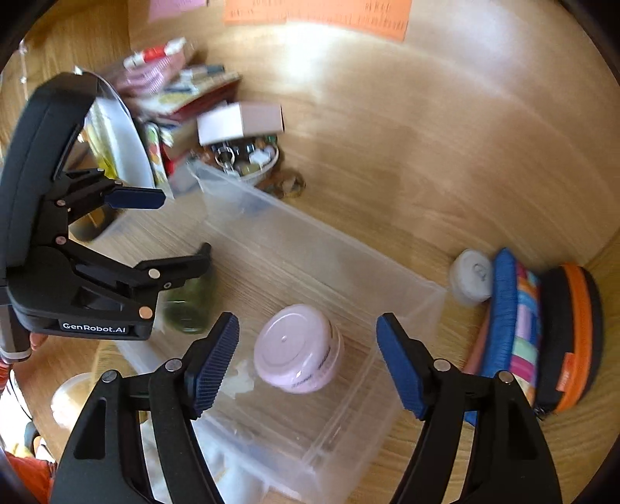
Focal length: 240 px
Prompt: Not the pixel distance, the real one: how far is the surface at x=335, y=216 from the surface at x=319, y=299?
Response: Around 11.5 cm

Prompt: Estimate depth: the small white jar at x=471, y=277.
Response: Around 22.3 cm

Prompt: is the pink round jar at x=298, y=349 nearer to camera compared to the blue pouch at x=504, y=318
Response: Yes

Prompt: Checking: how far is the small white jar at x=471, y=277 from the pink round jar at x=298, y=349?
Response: Around 21.1 cm

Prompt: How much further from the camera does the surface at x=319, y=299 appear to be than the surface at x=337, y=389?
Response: Around 4.3 cm

